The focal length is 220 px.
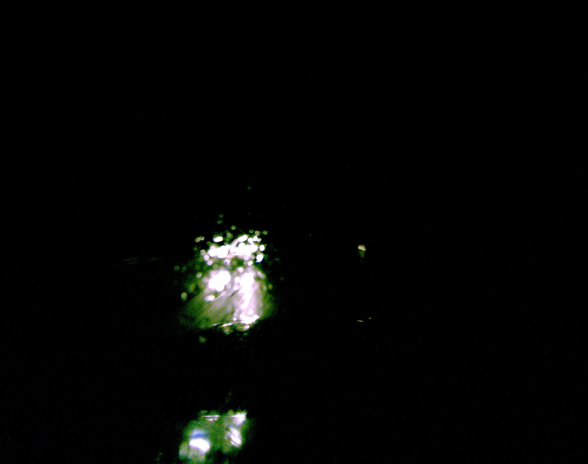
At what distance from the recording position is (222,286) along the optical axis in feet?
21.4

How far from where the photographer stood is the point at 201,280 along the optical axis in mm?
7401

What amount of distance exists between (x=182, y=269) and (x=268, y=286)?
19.1 ft

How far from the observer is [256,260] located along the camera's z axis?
12.7 m

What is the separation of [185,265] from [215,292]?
5680 millimetres

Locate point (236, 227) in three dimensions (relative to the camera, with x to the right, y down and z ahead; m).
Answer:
(-3.55, -0.17, 12.68)

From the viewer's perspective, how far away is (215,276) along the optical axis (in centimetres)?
814

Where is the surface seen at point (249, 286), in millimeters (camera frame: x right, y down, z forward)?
(-1429, 1615, 6496)

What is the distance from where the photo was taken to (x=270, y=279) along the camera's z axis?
725 cm

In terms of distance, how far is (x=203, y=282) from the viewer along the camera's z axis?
7003 mm

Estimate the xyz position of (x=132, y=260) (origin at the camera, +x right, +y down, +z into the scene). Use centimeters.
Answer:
(-614, 109, 813)

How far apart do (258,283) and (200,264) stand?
621 centimetres

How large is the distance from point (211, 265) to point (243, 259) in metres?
2.01

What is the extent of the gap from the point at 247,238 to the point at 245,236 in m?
0.21

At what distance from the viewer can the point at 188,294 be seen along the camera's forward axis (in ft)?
19.0

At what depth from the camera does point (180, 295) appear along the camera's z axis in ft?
18.2

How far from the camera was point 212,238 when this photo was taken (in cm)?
5175
